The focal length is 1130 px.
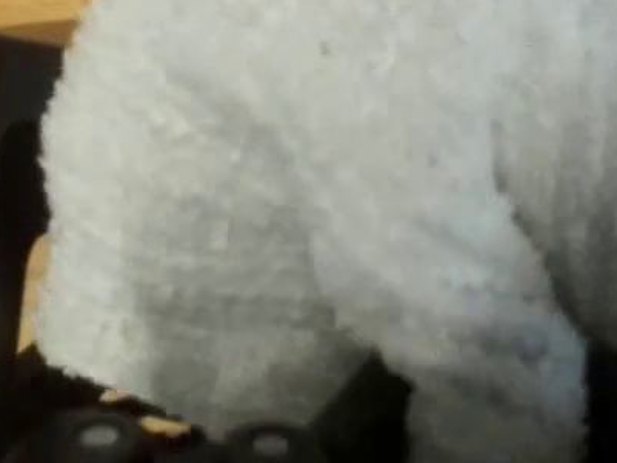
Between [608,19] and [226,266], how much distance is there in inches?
2.20

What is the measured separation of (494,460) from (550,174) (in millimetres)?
34

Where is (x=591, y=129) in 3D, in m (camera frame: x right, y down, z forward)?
(0.033, -0.012, 0.133)

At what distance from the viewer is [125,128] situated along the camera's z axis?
144 millimetres

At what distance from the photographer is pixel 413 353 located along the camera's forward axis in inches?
5.25

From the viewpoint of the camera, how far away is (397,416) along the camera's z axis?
5.29 inches

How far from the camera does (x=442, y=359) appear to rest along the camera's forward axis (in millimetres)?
131

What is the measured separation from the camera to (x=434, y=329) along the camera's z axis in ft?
0.432

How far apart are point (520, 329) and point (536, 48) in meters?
0.033

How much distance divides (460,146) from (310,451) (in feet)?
0.132

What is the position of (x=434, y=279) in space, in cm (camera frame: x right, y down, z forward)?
(1.5, 0.6, 13.2)

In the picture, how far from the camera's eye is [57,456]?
116 mm

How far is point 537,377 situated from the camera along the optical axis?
0.130 metres

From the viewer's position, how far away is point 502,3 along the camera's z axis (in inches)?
5.39
